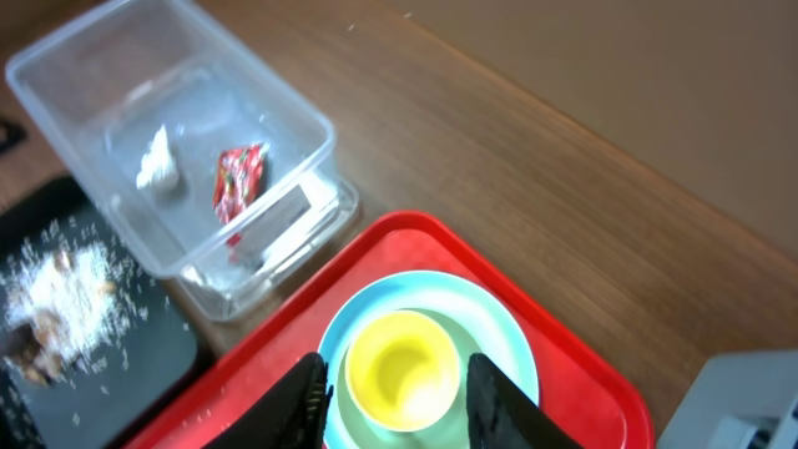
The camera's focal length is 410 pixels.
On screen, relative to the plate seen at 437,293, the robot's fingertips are lower.
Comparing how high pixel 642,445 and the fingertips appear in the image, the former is lower.
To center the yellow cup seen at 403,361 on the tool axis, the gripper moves 1 centimeter to the right and 18 centimeters down.
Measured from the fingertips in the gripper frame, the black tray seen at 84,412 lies 27 centimeters to the left, 23 centimeters down and 18 centimeters forward.
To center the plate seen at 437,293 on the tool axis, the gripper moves 4 centimeters to the right and 14 centimeters down.
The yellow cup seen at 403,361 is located 26 centimeters from the end effector's fingertips.
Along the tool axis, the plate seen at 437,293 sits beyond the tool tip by 24 centimeters.
